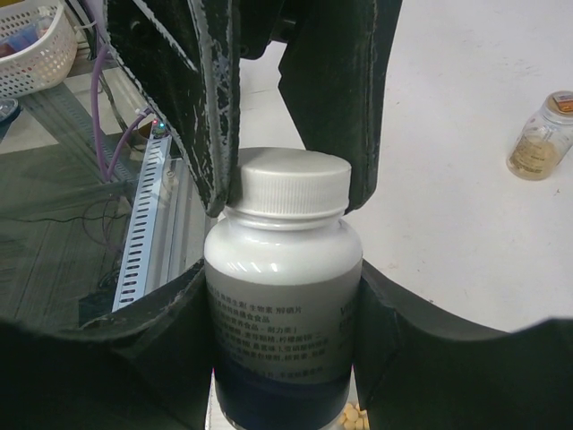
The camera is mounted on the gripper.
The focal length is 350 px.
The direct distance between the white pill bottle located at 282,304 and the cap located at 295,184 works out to 3.3cm.
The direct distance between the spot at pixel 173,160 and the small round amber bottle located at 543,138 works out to 47.8cm.
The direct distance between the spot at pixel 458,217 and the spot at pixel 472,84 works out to 24.6cm.
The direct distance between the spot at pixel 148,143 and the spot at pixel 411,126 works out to 40.9cm.
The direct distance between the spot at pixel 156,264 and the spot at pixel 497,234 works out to 40.2cm.
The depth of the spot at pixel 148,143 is 56.5cm.
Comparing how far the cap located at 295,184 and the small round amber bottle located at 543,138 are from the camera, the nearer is the cap.
